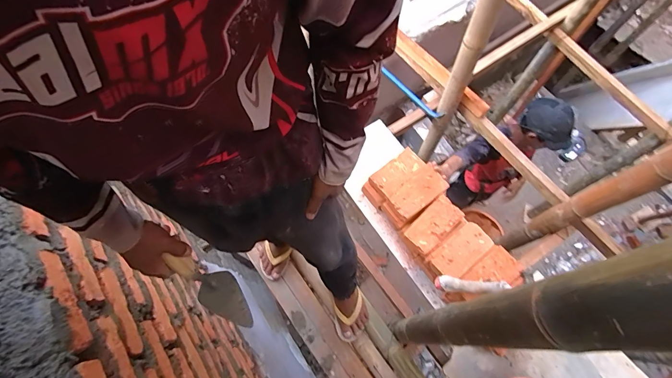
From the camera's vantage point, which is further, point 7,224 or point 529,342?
point 7,224

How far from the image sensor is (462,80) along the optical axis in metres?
1.41

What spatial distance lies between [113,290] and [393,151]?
1032mm

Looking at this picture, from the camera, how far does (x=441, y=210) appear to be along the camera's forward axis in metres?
1.25

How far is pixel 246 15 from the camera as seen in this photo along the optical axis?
0.754ft

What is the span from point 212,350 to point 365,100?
976 mm

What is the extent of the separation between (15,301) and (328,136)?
0.56 metres

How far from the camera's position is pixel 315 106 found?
0.54 meters

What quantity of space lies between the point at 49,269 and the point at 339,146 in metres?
0.56

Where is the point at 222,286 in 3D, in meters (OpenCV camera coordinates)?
(-0.214, 0.182, 0.684)

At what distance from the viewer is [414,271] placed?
1341mm

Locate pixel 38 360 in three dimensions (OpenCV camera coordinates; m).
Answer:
(-0.448, 0.258, 0.549)

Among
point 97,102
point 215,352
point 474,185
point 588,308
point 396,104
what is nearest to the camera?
point 97,102

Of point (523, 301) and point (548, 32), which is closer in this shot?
point (523, 301)

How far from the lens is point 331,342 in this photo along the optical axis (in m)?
1.26

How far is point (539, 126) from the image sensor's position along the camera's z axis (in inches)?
63.11

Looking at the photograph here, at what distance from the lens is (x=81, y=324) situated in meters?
0.63

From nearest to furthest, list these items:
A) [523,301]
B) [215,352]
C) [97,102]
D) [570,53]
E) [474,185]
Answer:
[97,102] < [523,301] < [215,352] < [570,53] < [474,185]

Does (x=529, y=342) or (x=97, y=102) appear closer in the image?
(x=97, y=102)

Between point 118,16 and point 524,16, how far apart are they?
235.1cm

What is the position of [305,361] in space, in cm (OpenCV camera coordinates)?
(-22.5, 125.2, 264.8)

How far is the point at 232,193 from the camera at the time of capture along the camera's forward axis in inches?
20.51

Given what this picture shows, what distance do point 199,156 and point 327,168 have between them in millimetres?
230
